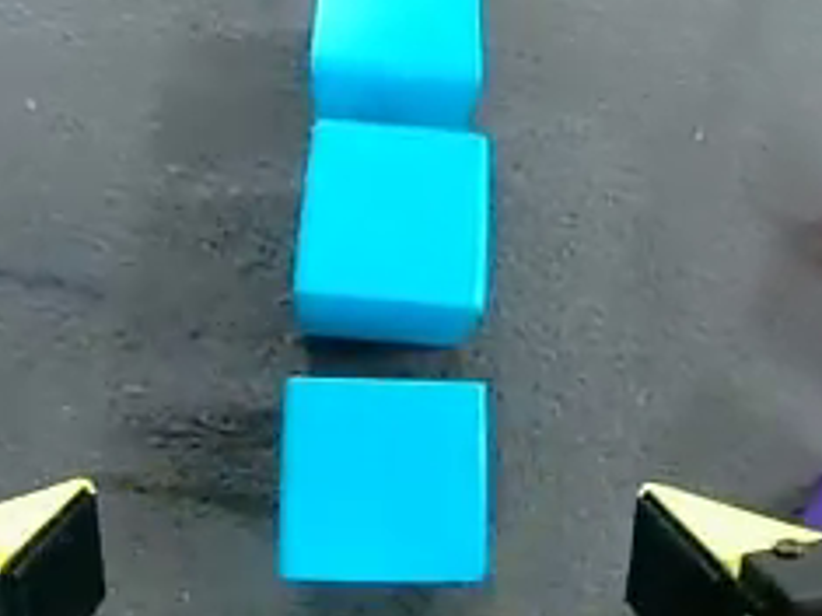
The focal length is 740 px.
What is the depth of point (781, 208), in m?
0.15
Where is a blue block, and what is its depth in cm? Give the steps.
Pixel: (386, 456)
Opposite edges: (281, 481), (487, 481)
Size in pixels = 487 - 281 = 206 px
True size ~ 3.0 cm
Distance from the camera = focal length * true size / size in pixels = 740 * 3.0 / 206 = 10.8 cm
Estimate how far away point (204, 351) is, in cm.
13.8
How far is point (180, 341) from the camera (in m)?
0.14
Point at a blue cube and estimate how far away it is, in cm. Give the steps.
Pixel: (393, 8)
Opposite edges: (313, 36), (480, 36)
Size in pixels = 480 - 313 = 167 px
True size ~ 3.1 cm
Distance from the camera = focal length * true size / size in pixels = 740 * 3.1 / 167 = 13.7 cm
